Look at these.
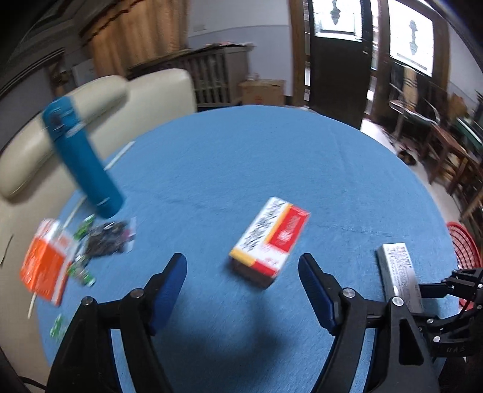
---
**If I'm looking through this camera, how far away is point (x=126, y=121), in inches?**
It's 18.4 inches away.

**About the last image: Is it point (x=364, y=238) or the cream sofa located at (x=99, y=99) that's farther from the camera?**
the cream sofa located at (x=99, y=99)

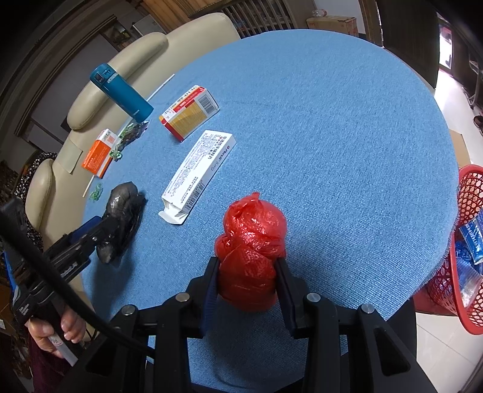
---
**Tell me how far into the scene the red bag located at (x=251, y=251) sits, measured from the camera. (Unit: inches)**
Estimated at 3.9 inches.

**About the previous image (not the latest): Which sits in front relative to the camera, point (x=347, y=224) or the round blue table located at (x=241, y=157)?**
Point (x=347, y=224) is nearer the lens.

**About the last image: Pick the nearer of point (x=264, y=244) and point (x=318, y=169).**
It looks like point (x=264, y=244) is nearer.

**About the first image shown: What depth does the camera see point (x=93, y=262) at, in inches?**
I'd estimate 8.3 inches.

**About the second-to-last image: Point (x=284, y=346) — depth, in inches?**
It's roughly 5.4 inches from the lens.

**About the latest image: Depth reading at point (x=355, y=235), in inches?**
The depth is 4.7 inches.

